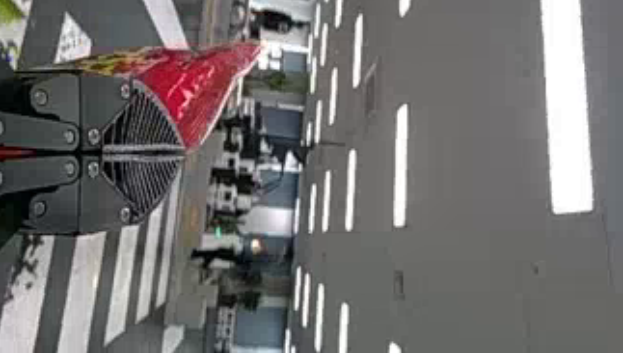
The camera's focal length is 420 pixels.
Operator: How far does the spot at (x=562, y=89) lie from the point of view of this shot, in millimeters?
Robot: 2060 millimeters
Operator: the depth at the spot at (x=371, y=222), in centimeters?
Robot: 549.5 centimeters
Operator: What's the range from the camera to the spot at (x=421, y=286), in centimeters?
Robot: 368.3 centimeters
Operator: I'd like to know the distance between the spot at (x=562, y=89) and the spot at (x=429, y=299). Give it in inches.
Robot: 81.5 inches
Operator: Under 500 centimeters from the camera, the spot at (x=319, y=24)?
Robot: nope
